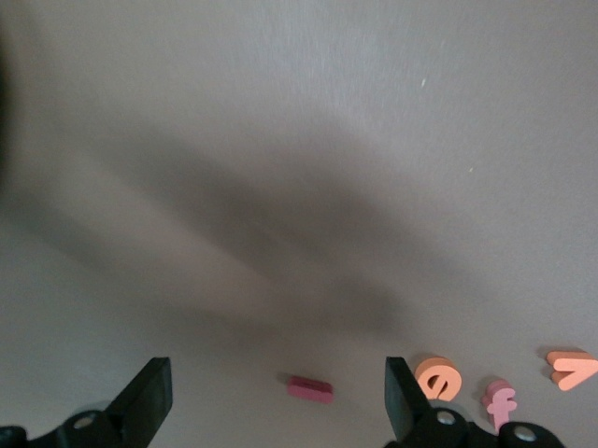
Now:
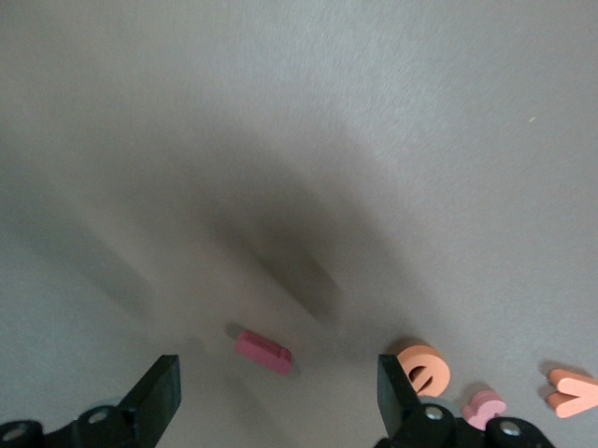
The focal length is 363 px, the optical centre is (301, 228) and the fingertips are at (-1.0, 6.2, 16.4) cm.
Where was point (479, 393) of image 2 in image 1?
[492, 383]
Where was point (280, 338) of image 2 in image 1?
[322, 375]
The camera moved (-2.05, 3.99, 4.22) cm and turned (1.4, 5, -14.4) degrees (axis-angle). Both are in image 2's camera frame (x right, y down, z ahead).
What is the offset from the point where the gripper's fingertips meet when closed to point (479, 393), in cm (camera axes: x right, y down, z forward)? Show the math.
Same point in image 1: (492, 383)
Lens distortion: small
Without the rotation = (492, 383) rotated by (-1.4, -5, 14.4) degrees = (412, 426)
Disparity in x = 412 - 479 = -67 px
Pixels from centre = 412 - 301 = 111 px
Depth = (focal length * move right - pixels from centre * move ahead) / disparity = (363 * (-2.05) - 111 * 4.22) / (-67) = (-744.15 - 468.42) / (-67) = -1212.57 / (-67) = 18.1 cm
Right of the camera = (x - centre x) * depth / focal length = (479 - 301) * 18.1 / 363 = 8.9 cm
Down from the camera = (y - centre y) * depth / focal length = (393 - 228) * 18.1 / 363 = 8.2 cm
From the fingertips = (right, down, depth) - fingertips = (8.9, 8.2, 18.1) - (-1.0, 6.2, 16.4) = (9.9, 2.0, 1.7) cm
Would closing now pinch that exact spot? no
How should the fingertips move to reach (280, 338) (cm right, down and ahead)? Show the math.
Same point in image 1: (322, 375)
Lens distortion: small
Without the rotation = (322, 375) rotated by (-1.4, -5, 14.4) degrees = (252, 382)
Disparity in y = 382 - 338 = 44 px
Pixels from centre = 382 - 228 = 154 px
Depth = (focal length * move down - pixels from centre * move ahead) / disparity = (363 * 3.99 - 154 * 4.22) / 44 = (1448.37 - 649.88) / 44 = 798.49 / 44 = 18.1 cm
Right of the camera = (x - centre x) * depth / focal length = (280 - 301) * 18.1 / 363 = -1.0 cm
Down from the camera = (y - centre y) * depth / focal length = (338 - 228) * 18.1 / 363 = 5.5 cm
From the fingertips = (right, down, depth) - fingertips = (-1.0, 5.5, 18.1) - (-1.0, 6.2, 16.4) = (0.0, -0.7, 1.7) cm
Would closing now pinch that exact spot? no
